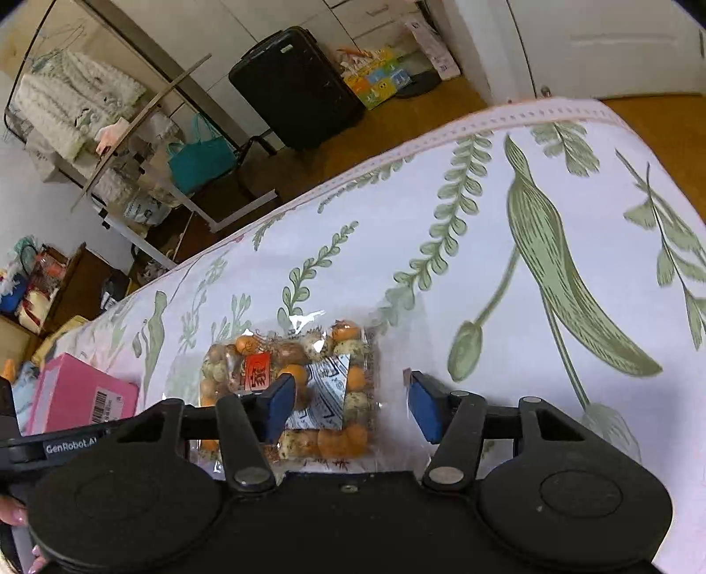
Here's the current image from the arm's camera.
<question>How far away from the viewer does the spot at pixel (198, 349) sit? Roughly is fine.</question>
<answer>29 cm</answer>
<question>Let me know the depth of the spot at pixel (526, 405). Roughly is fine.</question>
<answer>8 cm</answer>
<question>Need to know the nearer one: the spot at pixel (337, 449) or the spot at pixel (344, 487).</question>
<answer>the spot at pixel (344, 487)</answer>
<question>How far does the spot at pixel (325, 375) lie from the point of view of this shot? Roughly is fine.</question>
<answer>16 cm</answer>
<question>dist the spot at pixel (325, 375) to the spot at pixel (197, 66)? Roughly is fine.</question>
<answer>98 cm</answer>
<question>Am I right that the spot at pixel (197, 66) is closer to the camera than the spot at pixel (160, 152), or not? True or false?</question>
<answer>true</answer>
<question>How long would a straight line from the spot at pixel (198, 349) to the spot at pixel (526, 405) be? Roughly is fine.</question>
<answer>29 cm</answer>
